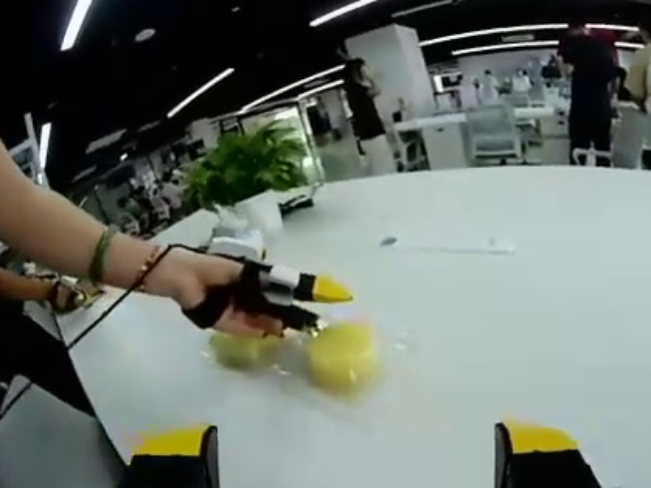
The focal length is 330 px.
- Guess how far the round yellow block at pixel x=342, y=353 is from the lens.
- 13.7 in
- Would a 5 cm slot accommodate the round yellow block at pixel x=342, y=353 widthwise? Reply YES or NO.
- NO
